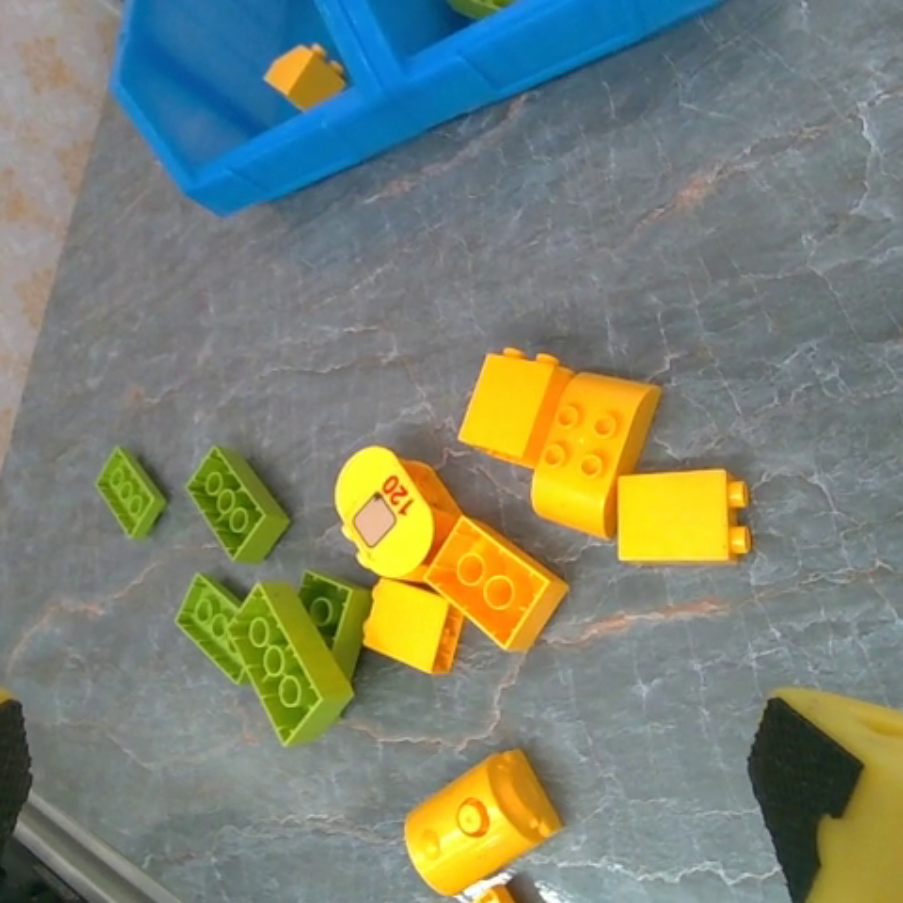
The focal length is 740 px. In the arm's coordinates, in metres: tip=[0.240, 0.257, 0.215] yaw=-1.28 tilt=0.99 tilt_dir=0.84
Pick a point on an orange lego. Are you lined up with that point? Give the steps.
Orange lego: at (493, 813)
Spot straight below the gripper: (762, 708)
Error right in the picture ≈ -0.087 m
Error up in the picture ≈ -0.035 m
Picture right, in the arm's axes = (cos(yaw), sin(yaw)) = (cos(-1.28), sin(-1.28)) = (0.287, -0.958)
Picture up, in the arm's axes = (-sin(yaw), cos(yaw)) = (0.958, 0.287)
Move = error right · picture right + error up · picture up = -0.087 · (0.287, -0.958) + (-0.035) · (0.958, 0.287) = (-0.058, 0.073) m
Goal = tip + move = (0.240, 0.257) + (-0.058, 0.073) = (0.182, 0.330) m
Distance to move = √((-0.058)² + 0.073²) = 0.093 m
Lined up (within 0.02 m)? 0.093 ≥ 0.02, so no
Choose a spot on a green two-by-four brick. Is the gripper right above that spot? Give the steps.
Green two-by-four brick: at (128, 493)
Spot straight below the gripper: (762, 708)
Error right in the picture ≈ -0.353 m
Error up in the picture ≈ 0.132 m
Picture right, in the arm's axes = (cos(yaw), sin(yaw)) = (cos(-1.28), sin(-1.28)) = (0.287, -0.958)
Picture up, in the arm's axes = (-sin(yaw), cos(yaw)) = (0.958, 0.287)
Move = error right · picture right + error up · picture up = -0.353 · (0.287, -0.958) + 0.132 · (0.958, 0.287) = (0.025, 0.376) m
Goal = tip + move = (0.240, 0.257) + (0.025, 0.376) = (0.265, 0.633) m
Distance to move = √(0.025² + 0.376²) = 0.377 m
Lined up (within 0.02 m)? 0.377 ≥ 0.02, so no
